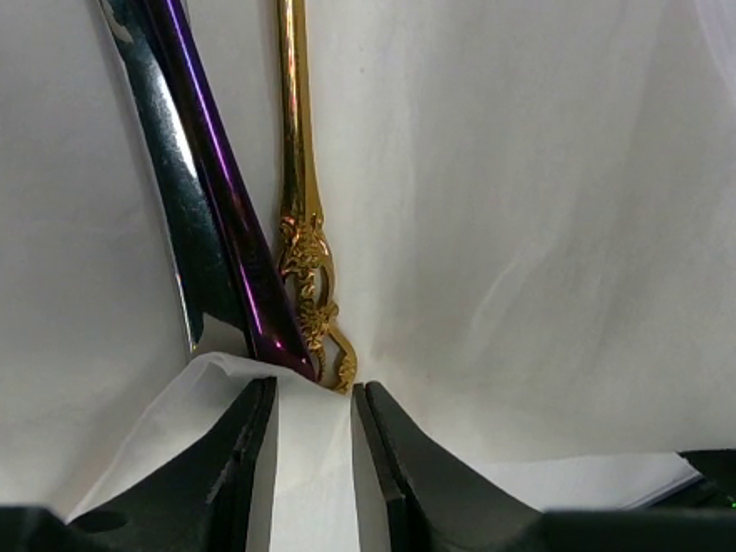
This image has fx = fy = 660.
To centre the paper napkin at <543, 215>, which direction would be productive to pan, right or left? right
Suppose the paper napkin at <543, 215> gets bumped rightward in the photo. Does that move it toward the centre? no
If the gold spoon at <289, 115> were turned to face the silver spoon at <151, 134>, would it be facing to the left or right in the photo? left
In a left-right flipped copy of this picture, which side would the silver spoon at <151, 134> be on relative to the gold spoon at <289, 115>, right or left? right
